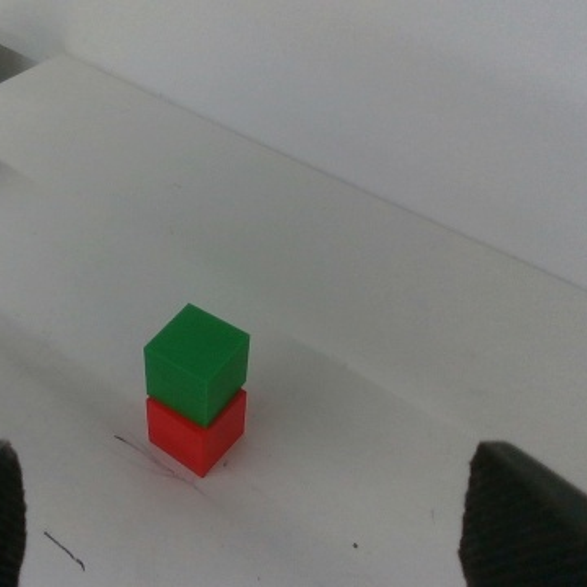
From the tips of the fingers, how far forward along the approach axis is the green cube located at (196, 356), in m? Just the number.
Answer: 0.311
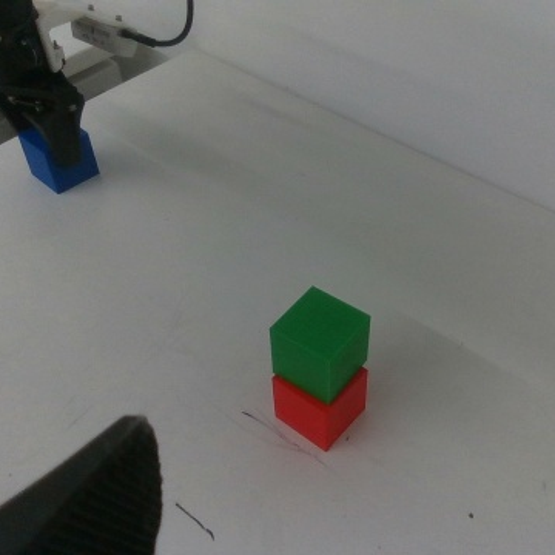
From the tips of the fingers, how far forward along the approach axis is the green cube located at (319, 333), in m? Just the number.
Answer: 0.312
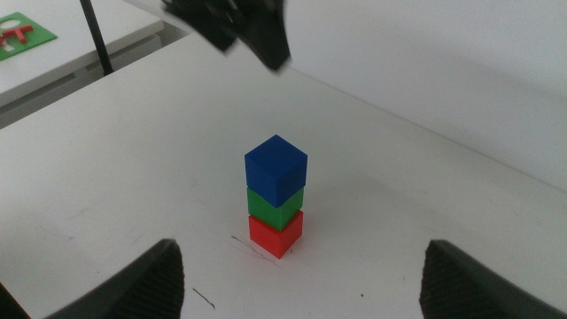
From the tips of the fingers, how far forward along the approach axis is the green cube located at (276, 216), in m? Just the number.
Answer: 0.307
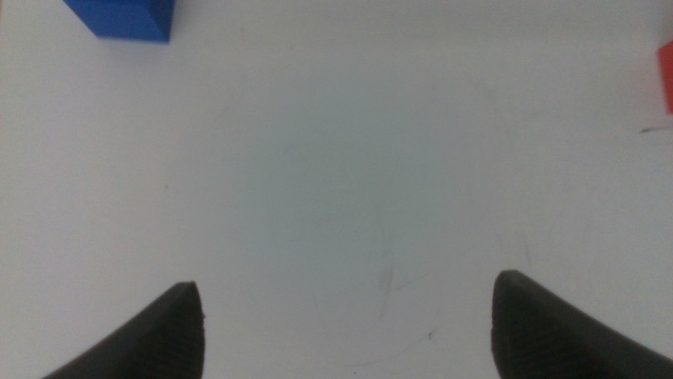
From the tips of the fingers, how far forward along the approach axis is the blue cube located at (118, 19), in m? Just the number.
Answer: 0.227
